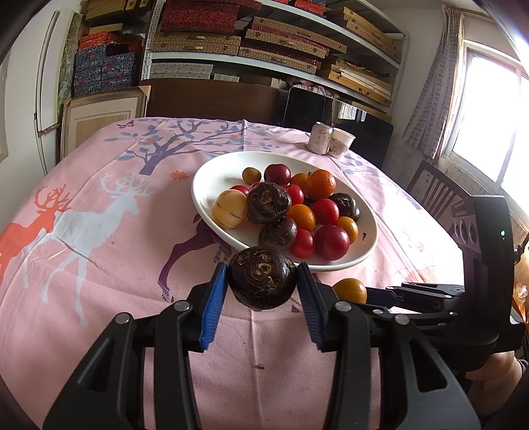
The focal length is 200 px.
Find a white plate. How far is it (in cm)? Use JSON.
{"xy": [212, 172], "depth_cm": 27.8}
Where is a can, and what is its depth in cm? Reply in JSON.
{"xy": [319, 138], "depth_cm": 54.8}
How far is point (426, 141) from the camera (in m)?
1.055
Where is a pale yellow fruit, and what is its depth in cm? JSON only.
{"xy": [229, 208], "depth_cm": 19.8}
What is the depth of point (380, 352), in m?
0.062
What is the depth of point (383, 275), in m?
0.222
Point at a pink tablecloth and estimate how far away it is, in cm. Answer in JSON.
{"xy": [99, 265], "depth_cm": 14.8}
